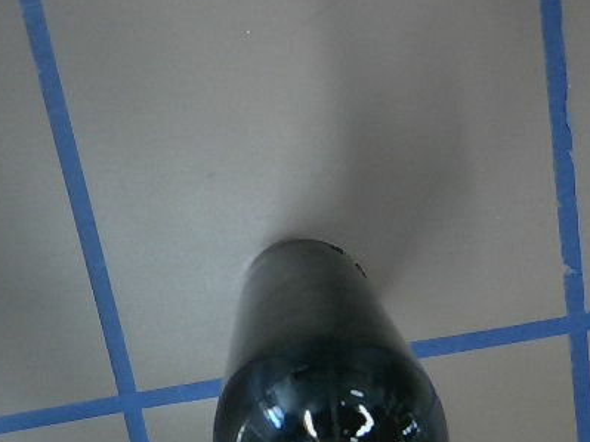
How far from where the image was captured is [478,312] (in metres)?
0.359

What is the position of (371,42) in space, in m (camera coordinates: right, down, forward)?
(0.037, -0.085, 0.330)

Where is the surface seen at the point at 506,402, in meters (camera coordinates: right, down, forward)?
(0.114, 0.098, 0.370)

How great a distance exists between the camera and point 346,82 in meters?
0.333

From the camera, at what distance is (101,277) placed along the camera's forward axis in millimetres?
349

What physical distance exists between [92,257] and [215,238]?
64 millimetres

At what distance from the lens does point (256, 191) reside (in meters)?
0.343

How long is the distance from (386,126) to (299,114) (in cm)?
4.3

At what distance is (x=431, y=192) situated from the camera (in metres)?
0.345

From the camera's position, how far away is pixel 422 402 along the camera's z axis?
20.7 cm

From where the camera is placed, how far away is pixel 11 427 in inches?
14.38

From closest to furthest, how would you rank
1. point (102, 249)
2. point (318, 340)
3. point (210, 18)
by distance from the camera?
1. point (318, 340)
2. point (210, 18)
3. point (102, 249)

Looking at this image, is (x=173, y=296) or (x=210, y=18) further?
(x=173, y=296)

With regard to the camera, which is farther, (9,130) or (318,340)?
(9,130)

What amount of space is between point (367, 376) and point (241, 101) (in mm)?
174

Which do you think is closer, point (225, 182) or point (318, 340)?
point (318, 340)

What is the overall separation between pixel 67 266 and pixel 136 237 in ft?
0.130

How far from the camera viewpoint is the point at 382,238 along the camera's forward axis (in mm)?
349

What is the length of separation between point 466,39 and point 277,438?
0.723 feet

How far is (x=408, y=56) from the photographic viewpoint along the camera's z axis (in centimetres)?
33.2

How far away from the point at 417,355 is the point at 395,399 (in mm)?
167

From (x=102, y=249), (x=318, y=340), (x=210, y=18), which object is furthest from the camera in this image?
(x=102, y=249)

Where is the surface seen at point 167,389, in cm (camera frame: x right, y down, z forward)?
(-6.8, 9.1, 36.3)
